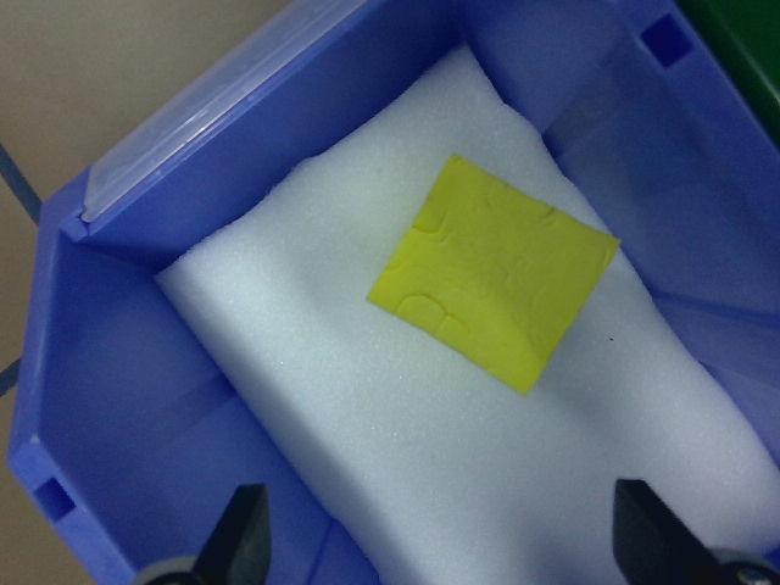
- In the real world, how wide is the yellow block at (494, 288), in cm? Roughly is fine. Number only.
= 6
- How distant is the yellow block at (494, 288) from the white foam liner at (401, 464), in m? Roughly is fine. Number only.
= 0.11
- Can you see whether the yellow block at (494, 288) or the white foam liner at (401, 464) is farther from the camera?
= white foam liner
